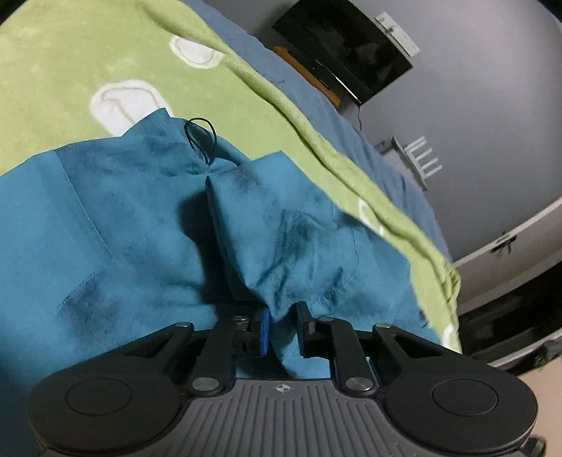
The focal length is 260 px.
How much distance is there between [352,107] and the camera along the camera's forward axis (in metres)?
1.454

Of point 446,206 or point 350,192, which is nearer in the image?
point 350,192

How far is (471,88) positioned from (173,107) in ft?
5.974

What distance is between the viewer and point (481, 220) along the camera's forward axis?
5.189 feet

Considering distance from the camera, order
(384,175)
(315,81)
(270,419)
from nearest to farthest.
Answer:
(270,419)
(384,175)
(315,81)

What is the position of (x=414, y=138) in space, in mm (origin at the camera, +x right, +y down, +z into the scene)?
(894, -714, 1460)

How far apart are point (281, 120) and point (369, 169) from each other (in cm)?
33.3

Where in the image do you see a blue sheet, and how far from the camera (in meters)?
[316, 94], 0.703 meters

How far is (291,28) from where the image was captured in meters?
1.129

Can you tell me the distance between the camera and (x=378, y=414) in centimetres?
4.8

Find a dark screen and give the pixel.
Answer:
(344,46)

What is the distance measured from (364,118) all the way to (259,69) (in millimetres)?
1206

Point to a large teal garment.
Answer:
(116,225)

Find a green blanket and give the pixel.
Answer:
(63,59)

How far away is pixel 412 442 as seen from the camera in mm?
38

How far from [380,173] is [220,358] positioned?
0.784 meters

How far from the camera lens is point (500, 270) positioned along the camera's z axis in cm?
172.5

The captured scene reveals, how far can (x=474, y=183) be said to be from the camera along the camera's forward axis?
146.2 centimetres

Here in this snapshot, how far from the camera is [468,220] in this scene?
1626mm

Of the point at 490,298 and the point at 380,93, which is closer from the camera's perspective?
the point at 380,93

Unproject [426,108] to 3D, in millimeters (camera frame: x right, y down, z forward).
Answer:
(944, -884, 1314)
